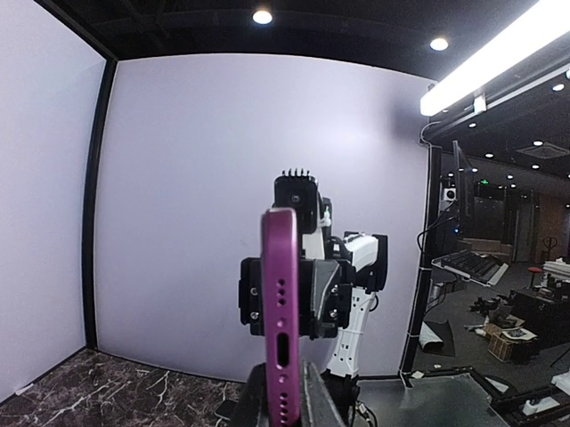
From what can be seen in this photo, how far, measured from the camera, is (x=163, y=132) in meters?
0.82

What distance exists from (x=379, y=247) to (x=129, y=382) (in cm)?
71.3

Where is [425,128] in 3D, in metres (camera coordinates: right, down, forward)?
(0.401, -0.236, 0.743)

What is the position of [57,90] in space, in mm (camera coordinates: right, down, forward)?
(-581, -330, 614)

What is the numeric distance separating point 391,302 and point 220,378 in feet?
1.83

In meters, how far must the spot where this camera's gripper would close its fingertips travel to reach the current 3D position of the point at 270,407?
0.03

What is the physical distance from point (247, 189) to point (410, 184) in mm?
447

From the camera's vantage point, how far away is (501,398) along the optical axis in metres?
0.58

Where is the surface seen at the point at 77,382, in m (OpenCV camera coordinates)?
(-0.519, 0.433, 0.594)

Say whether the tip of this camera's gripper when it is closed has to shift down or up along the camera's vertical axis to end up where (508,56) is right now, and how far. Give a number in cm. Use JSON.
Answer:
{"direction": "up", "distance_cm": 29.7}

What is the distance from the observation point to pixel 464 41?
7.084ft

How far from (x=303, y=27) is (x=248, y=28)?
614 millimetres

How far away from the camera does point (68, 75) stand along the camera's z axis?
64.3cm

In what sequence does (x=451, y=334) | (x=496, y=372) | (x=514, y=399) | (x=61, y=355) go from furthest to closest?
(x=451, y=334), (x=496, y=372), (x=61, y=355), (x=514, y=399)

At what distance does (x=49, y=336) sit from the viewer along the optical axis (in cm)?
64.3

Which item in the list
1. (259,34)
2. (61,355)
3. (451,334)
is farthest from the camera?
(451,334)

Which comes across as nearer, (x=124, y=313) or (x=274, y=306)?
(x=274, y=306)

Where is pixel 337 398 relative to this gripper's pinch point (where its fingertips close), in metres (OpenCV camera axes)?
(0.124, 0.330, 0.460)

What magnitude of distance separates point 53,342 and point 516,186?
5.88m

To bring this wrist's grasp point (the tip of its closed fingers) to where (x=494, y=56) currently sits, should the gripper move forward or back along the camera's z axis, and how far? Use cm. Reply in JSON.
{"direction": "forward", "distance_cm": 26.5}

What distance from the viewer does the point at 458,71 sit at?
472 mm

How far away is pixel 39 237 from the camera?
62.7cm

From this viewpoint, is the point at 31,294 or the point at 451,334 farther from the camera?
the point at 451,334

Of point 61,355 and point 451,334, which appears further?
point 451,334

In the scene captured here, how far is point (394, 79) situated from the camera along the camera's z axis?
77.6 cm

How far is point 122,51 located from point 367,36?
8.312ft

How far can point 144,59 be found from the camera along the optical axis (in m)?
0.82
